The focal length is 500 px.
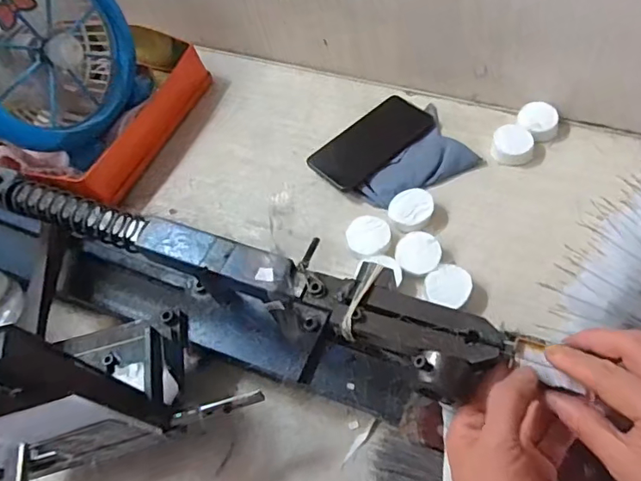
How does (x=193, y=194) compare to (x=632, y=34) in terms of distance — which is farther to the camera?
(x=193, y=194)

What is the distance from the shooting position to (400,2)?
0.560 m

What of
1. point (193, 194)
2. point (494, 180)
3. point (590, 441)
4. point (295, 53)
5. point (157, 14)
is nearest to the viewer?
point (590, 441)

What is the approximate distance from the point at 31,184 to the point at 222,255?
0.207m

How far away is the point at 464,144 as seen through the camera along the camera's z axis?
592 mm

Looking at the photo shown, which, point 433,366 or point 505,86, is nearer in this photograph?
point 433,366

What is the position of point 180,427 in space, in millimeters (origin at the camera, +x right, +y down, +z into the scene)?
(-110, 149, 451)

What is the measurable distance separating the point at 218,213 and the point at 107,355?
0.205m

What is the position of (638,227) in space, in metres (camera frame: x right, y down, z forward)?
(0.313, -0.012, 0.449)

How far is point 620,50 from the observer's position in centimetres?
48.7

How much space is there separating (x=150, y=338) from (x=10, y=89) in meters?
0.402

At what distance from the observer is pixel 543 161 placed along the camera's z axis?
0.571 m

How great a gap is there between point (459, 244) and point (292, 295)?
0.782 ft

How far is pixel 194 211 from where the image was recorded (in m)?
0.630

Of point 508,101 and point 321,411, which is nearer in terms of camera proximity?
point 321,411

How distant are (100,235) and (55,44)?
0.997ft

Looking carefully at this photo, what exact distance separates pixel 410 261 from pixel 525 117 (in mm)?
245

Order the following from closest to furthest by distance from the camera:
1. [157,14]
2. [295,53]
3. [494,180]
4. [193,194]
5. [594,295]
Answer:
[594,295] → [494,180] → [193,194] → [295,53] → [157,14]

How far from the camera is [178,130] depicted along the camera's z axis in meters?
0.703

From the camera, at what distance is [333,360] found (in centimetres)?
45.8

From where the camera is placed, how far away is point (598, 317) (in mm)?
430

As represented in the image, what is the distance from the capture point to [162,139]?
68.8 cm

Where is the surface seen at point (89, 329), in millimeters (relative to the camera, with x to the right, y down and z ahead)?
(-238, 89, 587)
